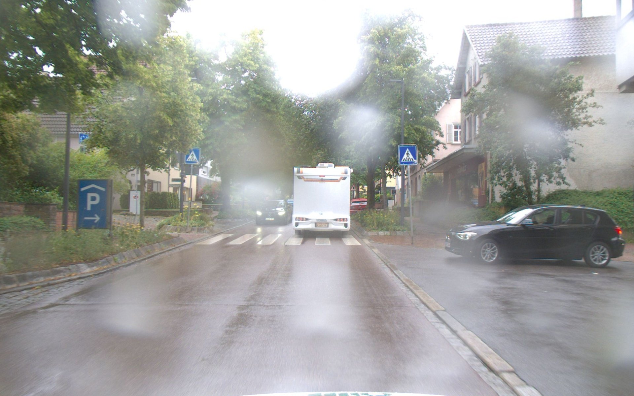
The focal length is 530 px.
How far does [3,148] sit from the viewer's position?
16721 millimetres

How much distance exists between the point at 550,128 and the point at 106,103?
17188 mm

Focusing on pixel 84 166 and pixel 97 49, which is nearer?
pixel 97 49

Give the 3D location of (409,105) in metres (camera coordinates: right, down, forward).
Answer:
(4.15, -4.04, 25.21)

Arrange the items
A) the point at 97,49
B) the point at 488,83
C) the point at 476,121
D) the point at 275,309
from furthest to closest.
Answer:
the point at 476,121, the point at 488,83, the point at 97,49, the point at 275,309

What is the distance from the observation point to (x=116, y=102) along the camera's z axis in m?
16.8

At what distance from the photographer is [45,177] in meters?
21.5

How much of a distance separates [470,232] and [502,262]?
1023 mm

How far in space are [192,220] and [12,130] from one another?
8373 mm

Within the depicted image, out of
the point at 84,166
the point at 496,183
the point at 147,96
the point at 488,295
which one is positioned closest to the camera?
the point at 488,295

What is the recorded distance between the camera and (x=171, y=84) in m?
16.3

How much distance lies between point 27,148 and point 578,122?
23.9m

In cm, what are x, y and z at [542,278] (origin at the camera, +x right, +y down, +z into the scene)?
(425, 153, 1030)

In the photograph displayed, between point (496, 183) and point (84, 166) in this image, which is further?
point (496, 183)

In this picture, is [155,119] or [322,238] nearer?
[155,119]

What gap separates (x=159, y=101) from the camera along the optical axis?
15998 mm

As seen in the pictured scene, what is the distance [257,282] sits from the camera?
9.54m

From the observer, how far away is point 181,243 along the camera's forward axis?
1727 cm

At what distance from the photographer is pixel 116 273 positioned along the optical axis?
10906 mm

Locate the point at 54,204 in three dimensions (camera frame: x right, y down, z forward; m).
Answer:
(-9.71, 0.34, 19.34)

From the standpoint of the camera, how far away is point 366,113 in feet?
89.9

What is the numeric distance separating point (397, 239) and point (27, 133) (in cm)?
1322

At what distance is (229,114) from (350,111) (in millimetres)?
9450
